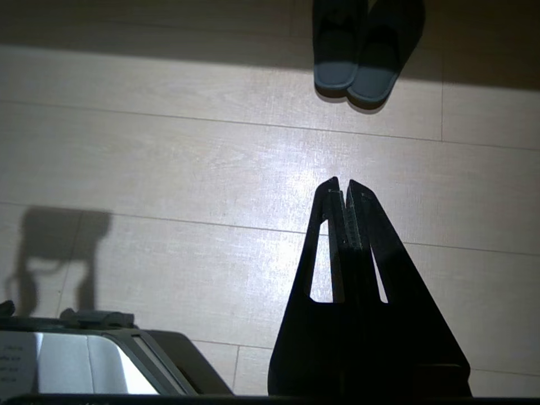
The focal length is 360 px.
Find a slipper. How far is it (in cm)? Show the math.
Location: (395, 20)
Edges: (362, 45), (408, 58)
Size in the image = √((408 − 362)² + (58 − 45)²) = 48 px
Real size ≈ 9.2 cm
Depth = focal length × real size ÷ size in the image = 360 × 9.2 ÷ 48 = 69.0 cm
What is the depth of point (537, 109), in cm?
68.8
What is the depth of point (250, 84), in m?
0.699
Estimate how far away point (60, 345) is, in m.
0.362
